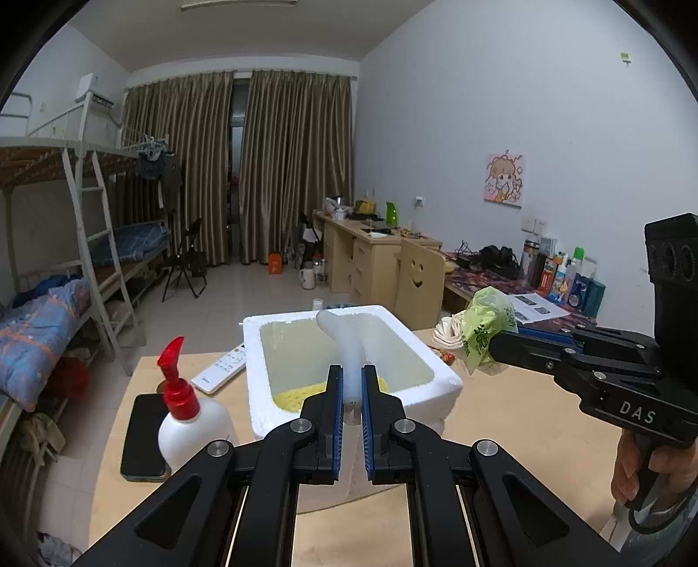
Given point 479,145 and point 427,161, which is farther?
point 427,161

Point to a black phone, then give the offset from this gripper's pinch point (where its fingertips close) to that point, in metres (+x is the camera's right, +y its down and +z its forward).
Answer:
(142, 436), offset (-0.286, 0.149, 0.120)

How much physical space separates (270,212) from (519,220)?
9.437 ft

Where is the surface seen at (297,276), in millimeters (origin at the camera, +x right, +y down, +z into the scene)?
(-617, -312, 3064)

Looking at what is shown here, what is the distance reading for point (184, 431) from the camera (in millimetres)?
160

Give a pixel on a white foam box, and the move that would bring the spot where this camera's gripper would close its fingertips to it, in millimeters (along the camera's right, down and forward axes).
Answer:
[436,375], offset (76, 29, 91)

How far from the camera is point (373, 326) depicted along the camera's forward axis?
1.080ft

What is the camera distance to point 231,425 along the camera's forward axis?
208mm

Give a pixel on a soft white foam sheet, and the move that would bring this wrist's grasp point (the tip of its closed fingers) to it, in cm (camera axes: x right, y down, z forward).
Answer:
(347, 345), offset (-0.2, -1.4, 0.2)

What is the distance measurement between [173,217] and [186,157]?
31.19 inches

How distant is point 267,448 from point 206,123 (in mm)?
3749

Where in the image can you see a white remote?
(223, 369)

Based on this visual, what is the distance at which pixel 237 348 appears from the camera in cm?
46.7

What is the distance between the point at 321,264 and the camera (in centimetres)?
283.3

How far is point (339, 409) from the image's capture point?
0.09 m

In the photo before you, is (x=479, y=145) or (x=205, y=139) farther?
(x=205, y=139)

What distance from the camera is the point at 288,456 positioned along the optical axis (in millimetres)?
66

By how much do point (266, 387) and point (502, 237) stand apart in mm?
1512

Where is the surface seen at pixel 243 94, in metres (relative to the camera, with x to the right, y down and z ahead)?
(-1.418, -2.746, 2.521)

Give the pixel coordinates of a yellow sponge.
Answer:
[292, 399]

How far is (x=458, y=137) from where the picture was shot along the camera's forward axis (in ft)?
4.85

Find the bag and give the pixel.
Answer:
(487, 327)

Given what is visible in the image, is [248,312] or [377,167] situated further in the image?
[377,167]
